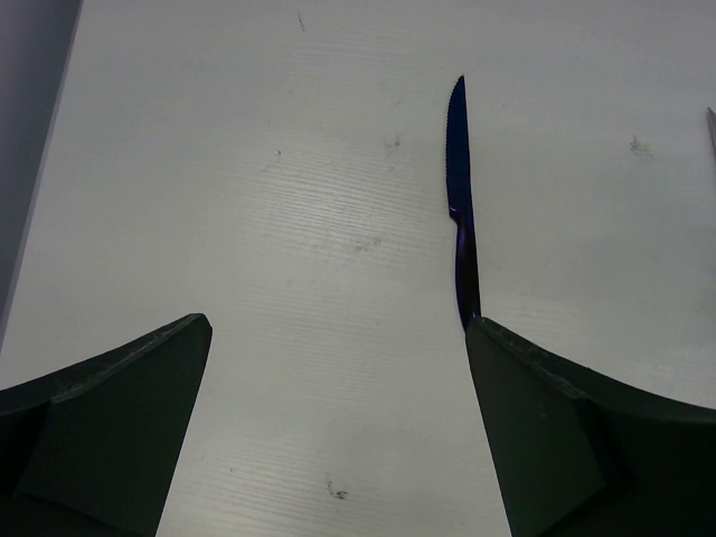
Operator: the spot at pixel x=519, y=371 further from lens than the spot at pixel x=317, y=350
Yes or no?
Robot: No.
Operator: How far are the spot at pixel x=132, y=380 and the spot at pixel x=557, y=95 from each other?
Robot: 14.6in.
Operator: Is it the spot at pixel x=557, y=95 or the spot at pixel x=644, y=422 that's closer to the camera?
Robot: The spot at pixel x=644, y=422.
Operator: Which has the larger distance to the camera, the spot at pixel x=132, y=380 or the spot at pixel x=386, y=106?
Robot: The spot at pixel x=386, y=106.
Operator: Guess how far the spot at pixel x=35, y=364 is from the lens.
Robot: 13.5in.
